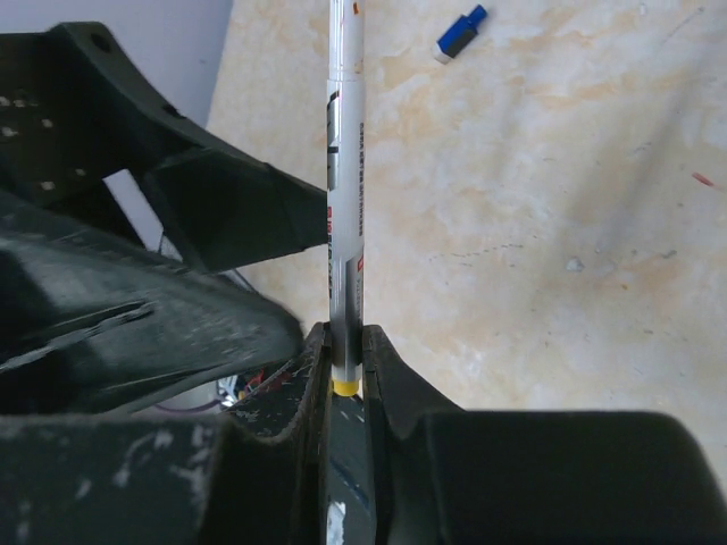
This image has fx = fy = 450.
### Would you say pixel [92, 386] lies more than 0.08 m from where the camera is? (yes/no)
Yes

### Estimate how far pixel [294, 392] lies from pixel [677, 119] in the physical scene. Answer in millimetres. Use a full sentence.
The distance of pixel [677, 119] from pixel [294, 392] is about 219 mm.

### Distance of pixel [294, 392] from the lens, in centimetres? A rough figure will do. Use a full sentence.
From the viewpoint of this photo, pixel [294, 392] is 9 cm away.

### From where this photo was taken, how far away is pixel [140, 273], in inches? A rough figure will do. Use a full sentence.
The z-distance from the camera to pixel [140, 273] is 4 in.

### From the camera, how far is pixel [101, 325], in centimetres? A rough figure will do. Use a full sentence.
Looking through the camera, pixel [101, 325] is about 11 cm away.

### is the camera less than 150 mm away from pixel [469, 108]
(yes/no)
No

